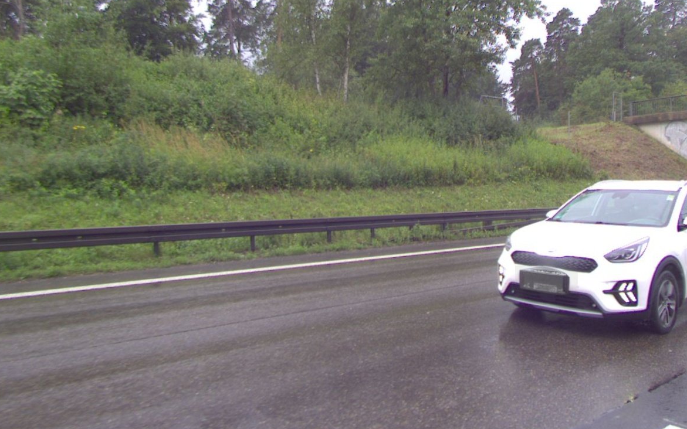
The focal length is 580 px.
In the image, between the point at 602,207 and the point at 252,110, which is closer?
the point at 602,207

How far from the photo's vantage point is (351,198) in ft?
53.9

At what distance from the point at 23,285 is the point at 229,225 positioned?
3.85 metres

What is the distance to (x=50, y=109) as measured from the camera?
15053 millimetres

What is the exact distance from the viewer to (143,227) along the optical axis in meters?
10.7

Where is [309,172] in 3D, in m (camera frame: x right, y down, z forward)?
(-0.95, -1.15, 16.56)

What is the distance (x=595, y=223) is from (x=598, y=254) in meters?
0.72

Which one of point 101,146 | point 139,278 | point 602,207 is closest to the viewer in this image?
point 602,207

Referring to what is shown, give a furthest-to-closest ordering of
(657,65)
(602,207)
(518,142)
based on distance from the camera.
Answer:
1. (657,65)
2. (518,142)
3. (602,207)

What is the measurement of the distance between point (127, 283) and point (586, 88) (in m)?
59.2

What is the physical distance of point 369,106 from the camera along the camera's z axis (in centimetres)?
2542

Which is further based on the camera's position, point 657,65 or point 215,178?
point 657,65

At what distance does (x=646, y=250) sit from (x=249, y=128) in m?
14.2

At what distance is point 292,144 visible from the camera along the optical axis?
18.3m

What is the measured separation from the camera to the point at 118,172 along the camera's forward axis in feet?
44.4

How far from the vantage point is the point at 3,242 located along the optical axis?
938 cm

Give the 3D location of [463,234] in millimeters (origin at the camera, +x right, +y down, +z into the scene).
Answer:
(3310, 519, 15988)

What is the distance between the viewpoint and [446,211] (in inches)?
624

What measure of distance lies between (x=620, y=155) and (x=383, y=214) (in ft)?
76.4

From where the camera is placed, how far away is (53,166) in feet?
41.5

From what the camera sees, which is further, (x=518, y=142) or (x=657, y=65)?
(x=657, y=65)

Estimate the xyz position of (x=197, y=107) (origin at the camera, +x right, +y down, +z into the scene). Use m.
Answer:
(-4.47, -3.17, 17.96)

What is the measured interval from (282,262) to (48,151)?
21.0ft
